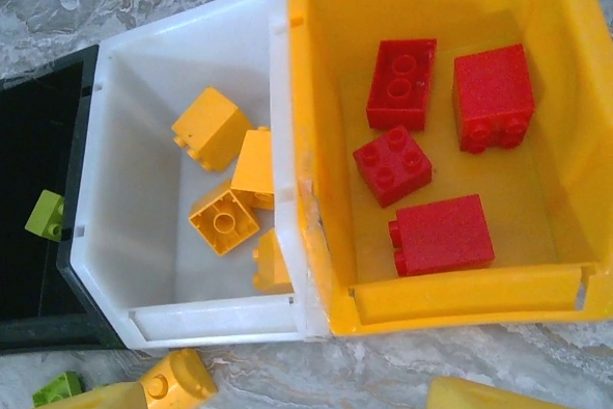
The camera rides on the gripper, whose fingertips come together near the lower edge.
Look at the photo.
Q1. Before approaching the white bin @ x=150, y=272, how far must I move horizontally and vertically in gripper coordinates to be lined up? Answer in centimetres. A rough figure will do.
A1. The alignment correction needed for the white bin @ x=150, y=272 in the gripper's own frame is 8 centimetres to the left and 5 centimetres down.

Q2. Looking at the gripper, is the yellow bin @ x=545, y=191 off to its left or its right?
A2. To grasp the yellow bin @ x=545, y=191, the jaws have to slide right.

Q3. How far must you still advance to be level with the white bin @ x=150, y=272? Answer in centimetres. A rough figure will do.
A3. The remaining forward travel before the fingers are even with the white bin @ x=150, y=272 is 15 centimetres.

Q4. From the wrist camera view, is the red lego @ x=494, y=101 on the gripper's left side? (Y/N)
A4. N

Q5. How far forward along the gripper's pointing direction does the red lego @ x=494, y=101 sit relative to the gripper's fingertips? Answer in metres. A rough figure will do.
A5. Measured along the approach axis, the fingertips are short of the red lego @ x=494, y=101 by 0.14 metres.

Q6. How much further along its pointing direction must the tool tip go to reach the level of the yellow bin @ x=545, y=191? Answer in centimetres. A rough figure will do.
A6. Only counting the approach direction, the yellow bin @ x=545, y=191 is forward of the fingertip plane by 12 centimetres.

